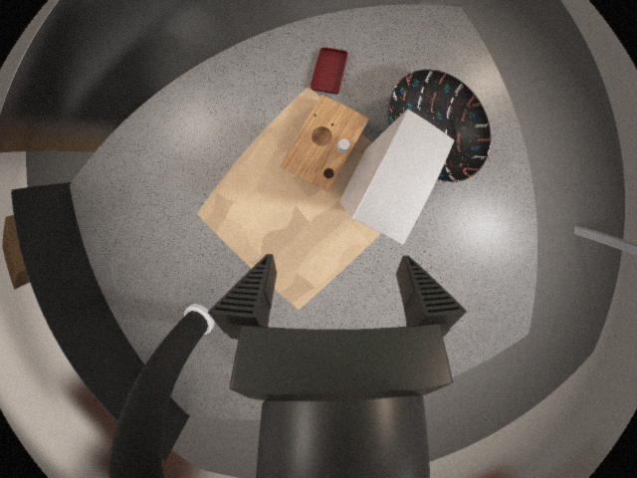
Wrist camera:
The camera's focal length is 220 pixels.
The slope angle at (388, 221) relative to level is 0 degrees.
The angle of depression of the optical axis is 77 degrees.
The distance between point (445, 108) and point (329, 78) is 26 centimeters.
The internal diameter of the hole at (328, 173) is 2 centimeters.
